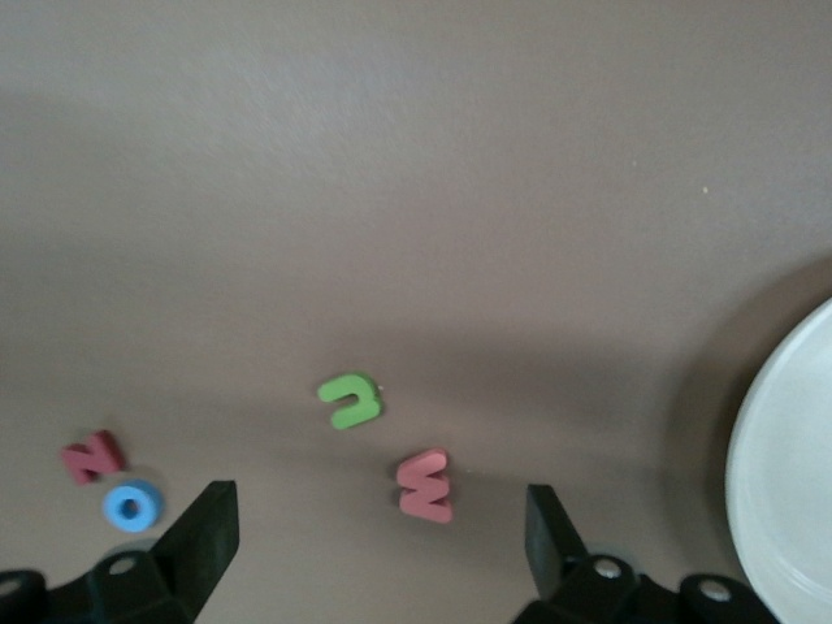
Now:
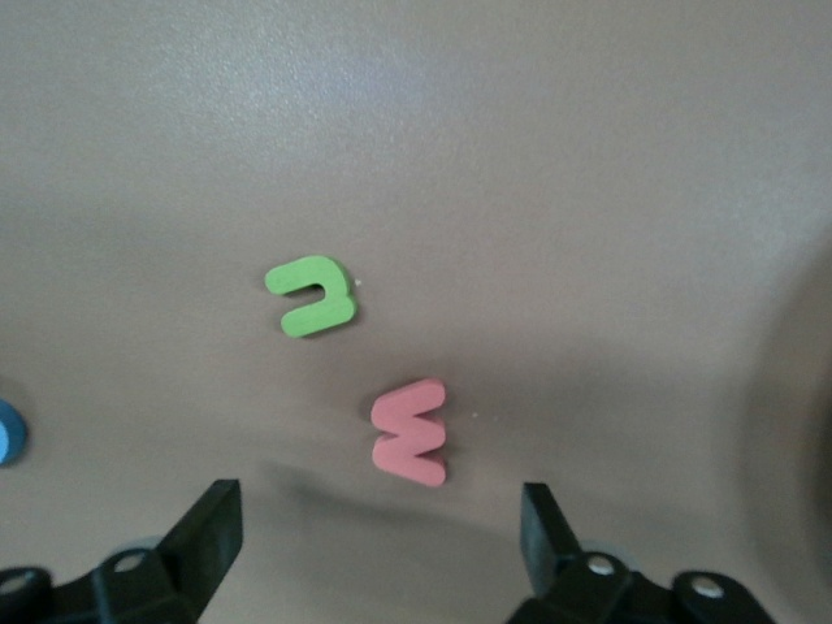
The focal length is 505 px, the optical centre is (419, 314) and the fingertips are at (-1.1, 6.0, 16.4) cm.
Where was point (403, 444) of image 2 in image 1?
[420, 496]
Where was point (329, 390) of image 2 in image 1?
[366, 463]
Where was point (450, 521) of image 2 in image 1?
[458, 546]
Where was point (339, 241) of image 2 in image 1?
[366, 361]
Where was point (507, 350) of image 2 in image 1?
[488, 424]
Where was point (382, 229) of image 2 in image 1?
[397, 350]
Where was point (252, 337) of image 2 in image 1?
[311, 430]
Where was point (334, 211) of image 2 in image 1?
[362, 339]
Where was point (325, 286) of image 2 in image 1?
[358, 394]
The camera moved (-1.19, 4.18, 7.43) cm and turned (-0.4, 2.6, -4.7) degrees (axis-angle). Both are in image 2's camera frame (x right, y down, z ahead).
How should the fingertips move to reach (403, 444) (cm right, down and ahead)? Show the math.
Match in image 1: (420, 496)
Lens distortion: small
With the camera's turn undone = (420, 496) rotated by (0.4, -2.6, 4.7) degrees = (382, 491)
Parallax in y = 491 - 444 = 47 px
Pixels from centre = 491 - 314 = 177 px
Depth = (focal length * move down - pixels from centre * move ahead) / parallax = (505 * 4.18 - 177 * 7.43) / 47 = (2110.9 - 1315.11) / 47 = 795.79 / 47 = 16.9 cm
Right of the camera = (x - centre x) * depth / focal length = (403 - 419) * 16.9 / 505 = -0.5 cm
Down from the camera = (y - centre y) * depth / focal length = (444 - 314) * 16.9 / 505 = 4.4 cm
Offset = (right, down, depth) - fingertips = (-0.5, 4.4, 16.9) - (-1.1, 6.0, 16.4) = (0.6, -1.6, 0.5) cm
If I closed now, would that point be between the fingertips? maybe
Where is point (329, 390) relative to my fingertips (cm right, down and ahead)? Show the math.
Match in image 1: (366, 463)
Lens distortion: small
With the camera's turn undone = (366, 463) rotated by (0.4, -2.6, 4.7) degrees = (331, 454)
Parallax in y = 454 - 390 = 64 px
Pixels from centre = 454 - 314 = 140 px
Depth = (focal length * move down - pixels from centre * move ahead) / parallax = (505 * 4.18 - 140 * 7.43) / 64 = (2110.9 - 1040.2) / 64 = 1070.7 / 64 = 16.7 cm
Right of the camera = (x - centre x) * depth / focal length = (329 - 419) * 16.7 / 505 = -3.0 cm
Down from the camera = (y - centre y) * depth / focal length = (390 - 314) * 16.7 / 505 = 2.5 cm
Offset = (right, down, depth) - fingertips = (-3.0, 2.5, 16.7) - (-1.1, 6.0, 16.4) = (-1.9, -3.5, 0.3) cm
If I closed now, would that point be between the fingertips? no
